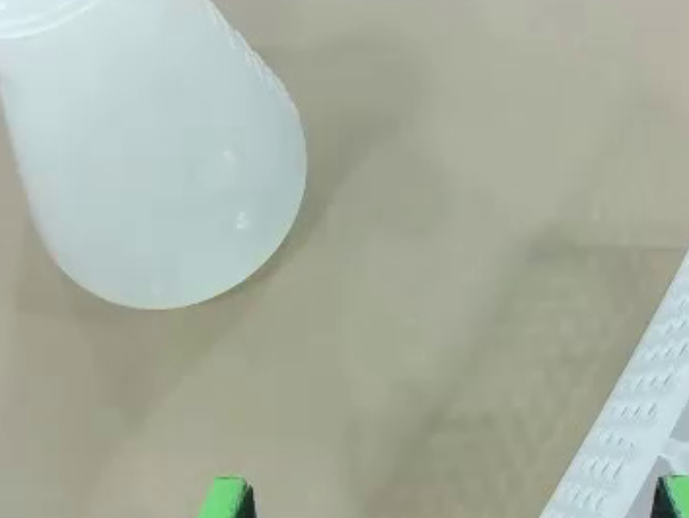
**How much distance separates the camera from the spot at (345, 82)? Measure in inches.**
11.1in

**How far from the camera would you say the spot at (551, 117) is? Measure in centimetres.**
28.5cm

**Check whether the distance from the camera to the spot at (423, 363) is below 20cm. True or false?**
false

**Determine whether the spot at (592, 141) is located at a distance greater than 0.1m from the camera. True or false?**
true

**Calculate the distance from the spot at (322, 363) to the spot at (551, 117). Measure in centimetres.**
13.9cm

